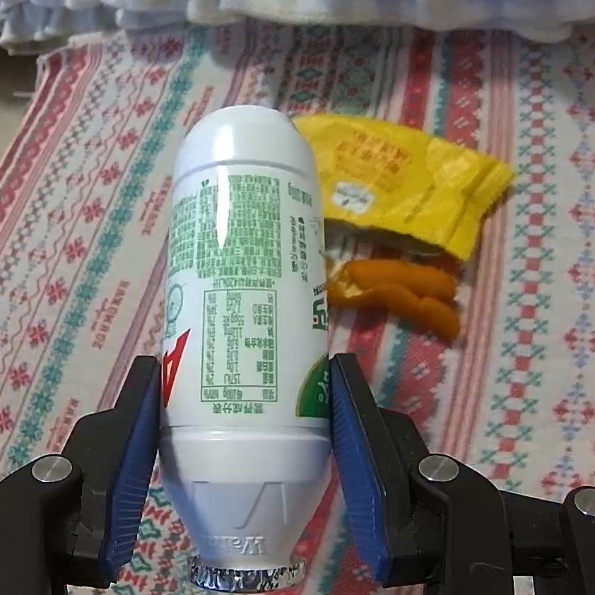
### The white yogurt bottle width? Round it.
about 4 centimeters

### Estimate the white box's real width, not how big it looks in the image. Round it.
no white box in view

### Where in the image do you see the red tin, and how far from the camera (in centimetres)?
not found

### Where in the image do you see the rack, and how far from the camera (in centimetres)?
no rack visible

